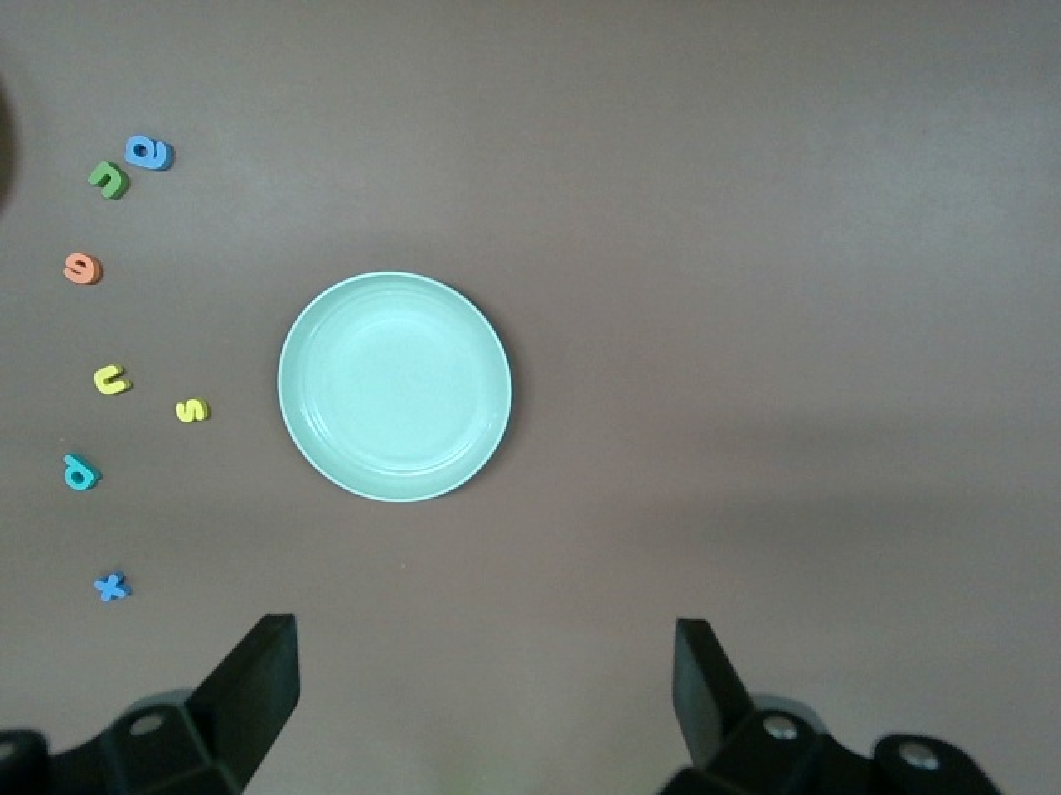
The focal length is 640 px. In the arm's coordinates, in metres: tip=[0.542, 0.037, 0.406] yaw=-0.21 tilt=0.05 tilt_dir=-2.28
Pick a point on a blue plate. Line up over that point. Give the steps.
Blue plate: pixel (395, 380)
Spot straight below the gripper: (529, 392)
Offset right in the picture ≈ -0.118 m
Offset up in the picture ≈ 0.013 m
Picture right, in the arm's axes = (cos(yaw), sin(yaw)) = (cos(-0.21), sin(-0.21)) = (0.978, -0.208)
Picture up, in the arm's axes = (-sin(yaw), cos(yaw)) = (0.208, 0.978)
Move = offset right × picture right + offset up × picture up = -0.118 × (0.978, -0.208) + 0.013 × (0.208, 0.978) = (-0.113, 0.037) m
New position = tip + move = (0.542, 0.037) + (-0.113, 0.037) = (0.429, 0.074) m
Distance to move = √((-0.113)² + 0.037²) = 0.119 m
Already lined up (within 0.02 m)? 0.119 ≥ 0.02, so no
